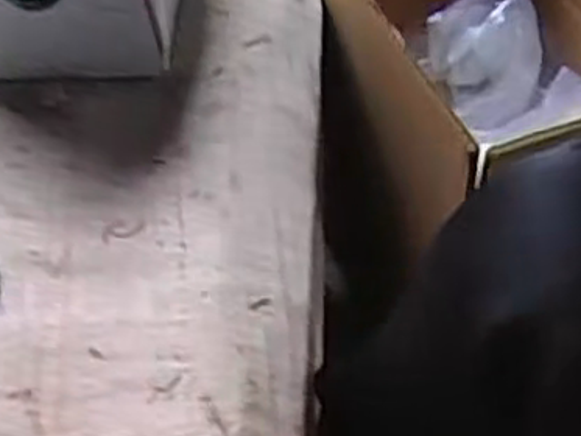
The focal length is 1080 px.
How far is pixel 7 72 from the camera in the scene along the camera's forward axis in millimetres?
662

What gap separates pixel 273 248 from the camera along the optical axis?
0.573 metres

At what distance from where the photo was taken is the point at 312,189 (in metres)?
0.612

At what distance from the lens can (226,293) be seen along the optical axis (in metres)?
0.543

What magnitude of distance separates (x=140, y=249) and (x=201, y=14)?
17.6 centimetres

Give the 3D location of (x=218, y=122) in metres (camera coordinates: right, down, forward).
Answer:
(-0.040, -0.054, 0.628)

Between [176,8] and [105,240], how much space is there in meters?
0.153

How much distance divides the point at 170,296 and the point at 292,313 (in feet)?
0.201

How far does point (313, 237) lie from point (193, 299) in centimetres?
9.1

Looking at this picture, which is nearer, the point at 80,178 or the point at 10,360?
the point at 10,360

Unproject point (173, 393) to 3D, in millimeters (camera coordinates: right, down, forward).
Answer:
(-55, 82, 507)

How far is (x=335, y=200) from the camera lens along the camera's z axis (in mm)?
877

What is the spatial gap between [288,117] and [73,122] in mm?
123

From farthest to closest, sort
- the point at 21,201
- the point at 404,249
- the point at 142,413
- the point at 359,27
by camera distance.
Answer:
the point at 404,249, the point at 359,27, the point at 21,201, the point at 142,413

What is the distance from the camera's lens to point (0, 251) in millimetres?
579

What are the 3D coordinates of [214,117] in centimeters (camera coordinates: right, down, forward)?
(-4.3, -5.7, 62.9)

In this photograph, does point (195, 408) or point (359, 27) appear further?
point (359, 27)

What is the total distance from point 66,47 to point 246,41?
0.105 metres

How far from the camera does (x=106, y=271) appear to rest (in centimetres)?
56.1

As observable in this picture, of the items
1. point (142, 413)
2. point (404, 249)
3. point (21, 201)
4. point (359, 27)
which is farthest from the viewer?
point (404, 249)

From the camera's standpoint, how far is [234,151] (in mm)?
607

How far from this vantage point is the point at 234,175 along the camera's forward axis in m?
0.591
